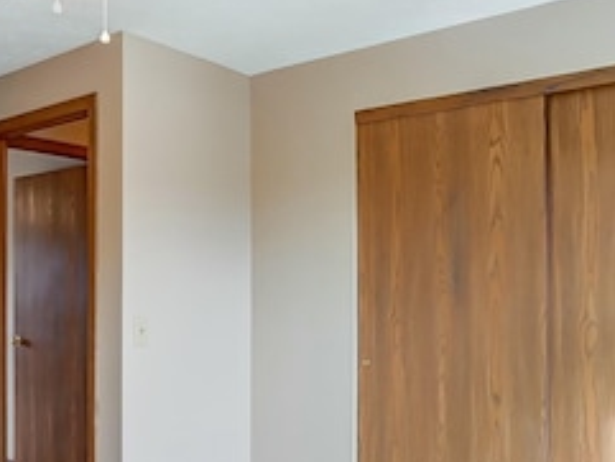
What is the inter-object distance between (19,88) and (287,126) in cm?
132

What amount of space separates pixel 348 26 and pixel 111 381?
1.77 m

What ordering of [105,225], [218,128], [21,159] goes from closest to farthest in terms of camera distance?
[105,225], [218,128], [21,159]

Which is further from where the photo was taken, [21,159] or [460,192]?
[21,159]

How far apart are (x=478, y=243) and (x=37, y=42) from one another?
6.70 feet

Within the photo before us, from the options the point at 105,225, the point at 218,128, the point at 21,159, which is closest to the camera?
the point at 105,225

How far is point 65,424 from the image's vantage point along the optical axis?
14.5ft

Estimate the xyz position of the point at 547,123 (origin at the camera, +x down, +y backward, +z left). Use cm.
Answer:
(-39, -325, -87)

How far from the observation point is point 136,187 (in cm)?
306

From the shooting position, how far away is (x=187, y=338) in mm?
3280

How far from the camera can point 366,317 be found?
3.43 m

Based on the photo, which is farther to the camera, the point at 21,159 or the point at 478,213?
the point at 21,159

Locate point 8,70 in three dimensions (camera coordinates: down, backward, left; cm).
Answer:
(-79, -343, 145)

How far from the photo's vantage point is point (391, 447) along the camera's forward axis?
10.9 ft

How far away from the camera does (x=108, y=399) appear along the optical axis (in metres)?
2.96

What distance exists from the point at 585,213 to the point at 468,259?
0.43 metres

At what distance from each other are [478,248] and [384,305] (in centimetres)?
44

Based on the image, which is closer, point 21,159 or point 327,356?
point 327,356

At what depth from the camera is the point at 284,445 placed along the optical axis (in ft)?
11.7

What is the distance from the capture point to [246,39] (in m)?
3.31

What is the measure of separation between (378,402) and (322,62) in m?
1.58

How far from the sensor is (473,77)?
3332mm

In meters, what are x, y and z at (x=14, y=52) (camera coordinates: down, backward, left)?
(-0.81, -3.19, 1.32)
